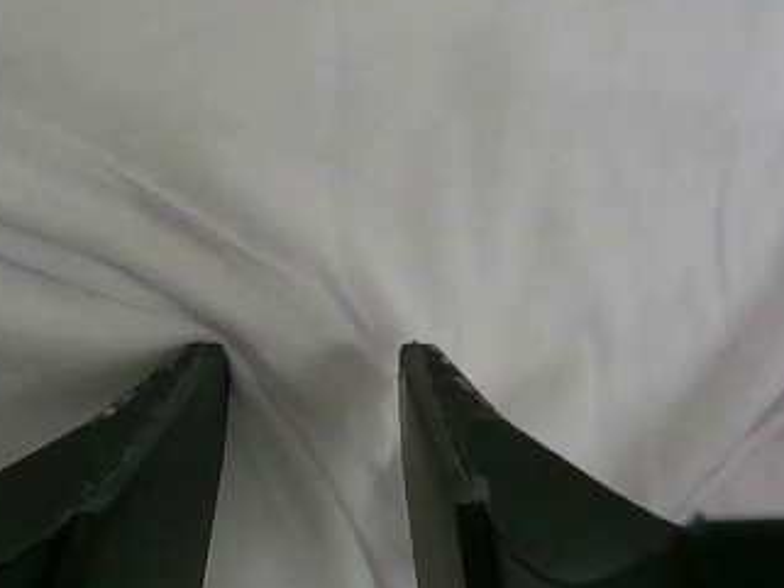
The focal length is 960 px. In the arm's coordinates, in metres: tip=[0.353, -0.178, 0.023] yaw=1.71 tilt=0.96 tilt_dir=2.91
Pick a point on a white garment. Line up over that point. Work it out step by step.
White garment: pixel (624, 37)
Going straight down, the gripper lands at: (291, 362)
Gap right in the picture ~ 0.072 m
Gap up in the picture ~ 0.060 m
Picture right, in the arm's axes = (cos(yaw), sin(yaw)) = (cos(1.71), sin(1.71)) = (-0.139, 0.990)
Picture up, in the arm's axes = (-sin(yaw), cos(yaw)) = (-0.990, -0.139)
Move = gap right * picture right + gap up * picture up = 0.072 * (-0.139, 0.990) + 0.060 * (-0.990, -0.139) = (-0.069, 0.063) m
Goal = tip + move = (0.353, -0.178) + (-0.069, 0.063) = (0.284, -0.115) m
Distance to move = sqrt((-0.069)**2 + 0.063**2) = 0.093 m
Lined up before moving (within 0.02 m)? 0.093 >= 0.02, so no
